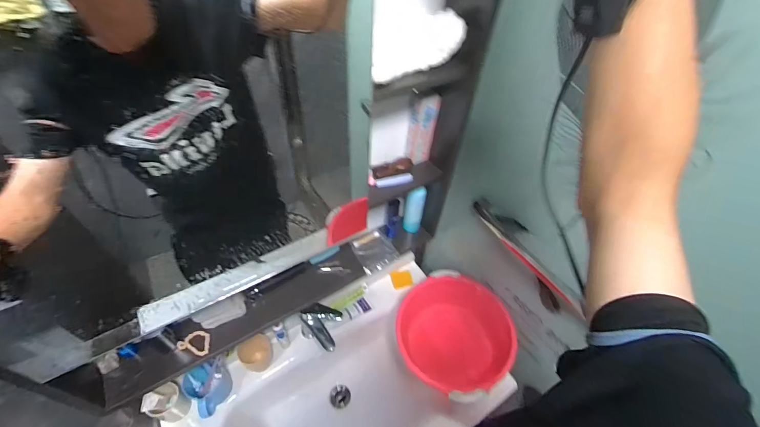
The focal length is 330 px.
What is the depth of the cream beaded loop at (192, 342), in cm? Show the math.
Edges: (176, 344), (210, 344)
Real size ≈ 6.7 cm
Apparent size = 210 - 176 = 34 px
Distance = focal length × real size / apparent size = 330 × 6.7 / 34 = 65.0 cm
